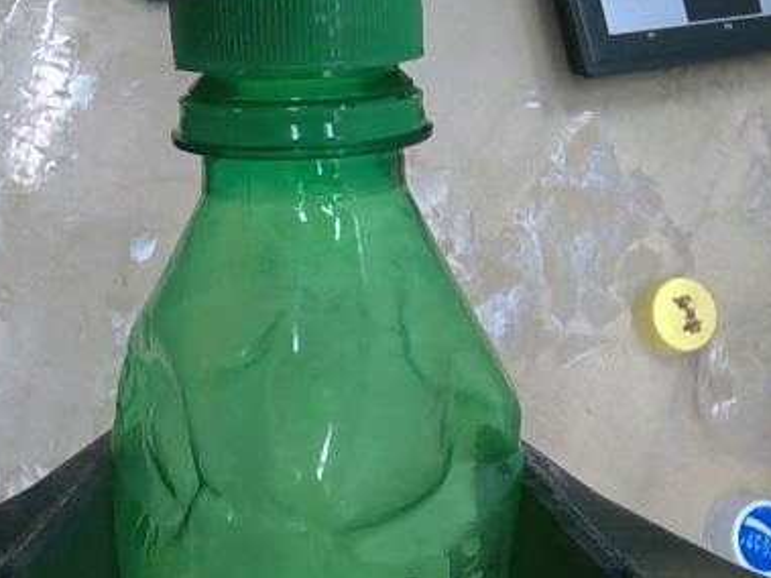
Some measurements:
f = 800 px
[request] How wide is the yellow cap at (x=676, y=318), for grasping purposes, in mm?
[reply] Best guess: 31 mm.
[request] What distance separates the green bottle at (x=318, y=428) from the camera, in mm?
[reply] The camera is 94 mm from the green bottle at (x=318, y=428).
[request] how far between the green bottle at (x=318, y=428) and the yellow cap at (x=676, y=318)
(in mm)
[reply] Around 255 mm.
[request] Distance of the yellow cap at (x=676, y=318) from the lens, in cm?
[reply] I'd estimate 30.8 cm.
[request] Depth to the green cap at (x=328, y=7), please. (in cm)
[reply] Roughly 8.6 cm.
